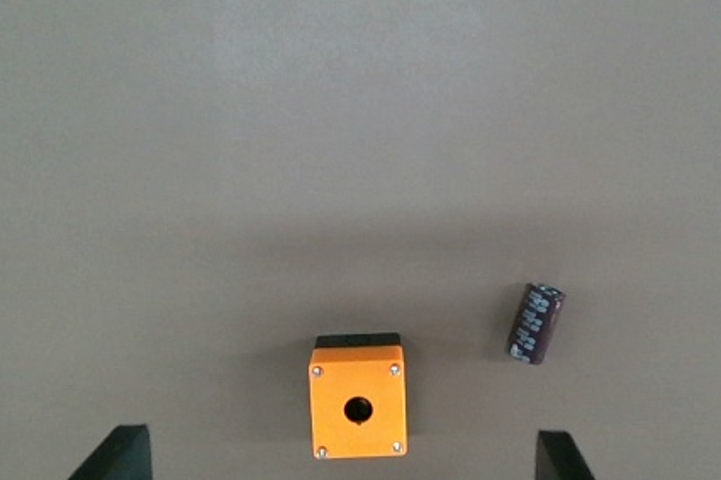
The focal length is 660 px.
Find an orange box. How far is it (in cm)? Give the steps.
Position in the image: (357, 370)
Edges: (355, 337), (360, 457)
Size in pixels = sqrt((360 - 355)^2 + (457 - 337)^2) = 120 px
Actual size ≈ 9.2 cm
Distance = focal length * actual size / size in pixels = 660 * 9.2 / 120 = 50.6 cm
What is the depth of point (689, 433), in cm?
57.9
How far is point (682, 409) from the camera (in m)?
0.575
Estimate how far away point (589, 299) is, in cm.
55.7
